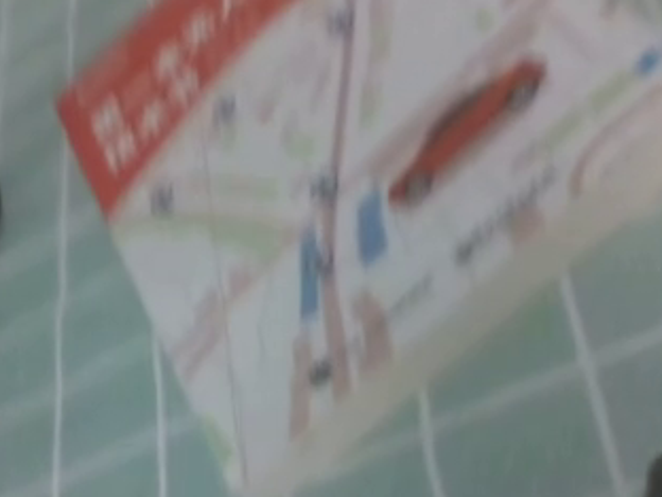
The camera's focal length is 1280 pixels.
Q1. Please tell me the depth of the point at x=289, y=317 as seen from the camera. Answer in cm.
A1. 38.4

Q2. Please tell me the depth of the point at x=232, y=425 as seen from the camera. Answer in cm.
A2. 37.6

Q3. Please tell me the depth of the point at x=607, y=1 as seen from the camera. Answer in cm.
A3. 37.2

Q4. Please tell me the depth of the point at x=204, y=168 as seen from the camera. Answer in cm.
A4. 44.7

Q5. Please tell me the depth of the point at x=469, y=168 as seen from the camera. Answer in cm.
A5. 37.1

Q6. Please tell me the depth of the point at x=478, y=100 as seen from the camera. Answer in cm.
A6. 38.4

